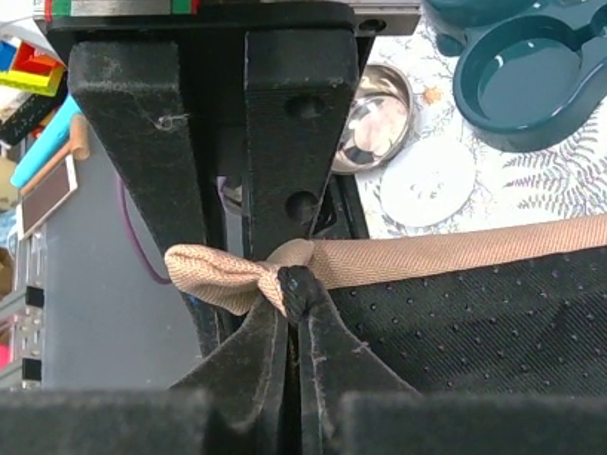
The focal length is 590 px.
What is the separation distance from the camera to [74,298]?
0.80 meters

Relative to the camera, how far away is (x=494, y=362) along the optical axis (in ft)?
0.54

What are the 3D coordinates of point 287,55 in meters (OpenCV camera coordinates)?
(-0.003, -0.033, 0.111)

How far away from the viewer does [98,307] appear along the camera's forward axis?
0.77m

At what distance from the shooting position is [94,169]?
871 mm

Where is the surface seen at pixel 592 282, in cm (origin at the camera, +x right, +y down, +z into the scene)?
(8.2, 1.6, 16.5)

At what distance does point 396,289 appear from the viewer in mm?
159

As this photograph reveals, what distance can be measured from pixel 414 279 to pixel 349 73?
0.229ft

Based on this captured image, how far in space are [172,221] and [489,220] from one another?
0.39 metres

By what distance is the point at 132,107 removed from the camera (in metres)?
0.11

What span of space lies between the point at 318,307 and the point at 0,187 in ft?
8.36

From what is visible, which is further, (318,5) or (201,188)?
(201,188)

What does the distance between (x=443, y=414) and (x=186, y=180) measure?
4.22 inches

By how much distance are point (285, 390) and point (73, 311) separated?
0.78 metres

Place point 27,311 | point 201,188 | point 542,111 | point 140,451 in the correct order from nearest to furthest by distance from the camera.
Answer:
1. point 140,451
2. point 201,188
3. point 542,111
4. point 27,311

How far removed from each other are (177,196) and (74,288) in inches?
29.02

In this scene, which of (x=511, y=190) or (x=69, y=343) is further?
(x=69, y=343)

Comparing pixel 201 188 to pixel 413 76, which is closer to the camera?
pixel 201 188

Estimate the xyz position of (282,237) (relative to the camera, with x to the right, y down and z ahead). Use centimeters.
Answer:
(-0.5, 0.3, 15.0)

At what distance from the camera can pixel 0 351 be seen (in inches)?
33.56

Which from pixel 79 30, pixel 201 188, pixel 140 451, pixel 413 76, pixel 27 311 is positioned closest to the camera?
pixel 140 451

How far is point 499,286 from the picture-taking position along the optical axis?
0.534 feet

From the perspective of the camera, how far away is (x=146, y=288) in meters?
0.72
